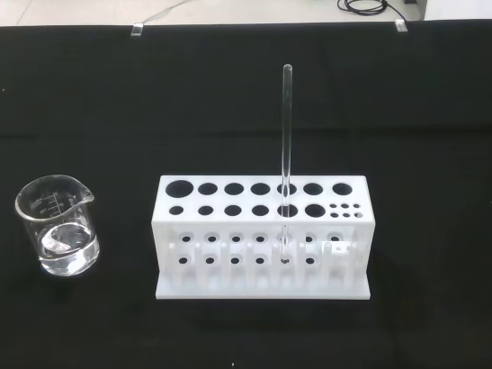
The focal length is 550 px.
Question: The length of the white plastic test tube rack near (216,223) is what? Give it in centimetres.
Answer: My estimate is 22.7 cm.

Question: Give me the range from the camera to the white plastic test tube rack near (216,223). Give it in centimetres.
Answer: That's 56.0 cm.

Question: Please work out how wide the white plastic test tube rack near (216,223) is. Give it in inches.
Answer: Maybe 5.2 in.

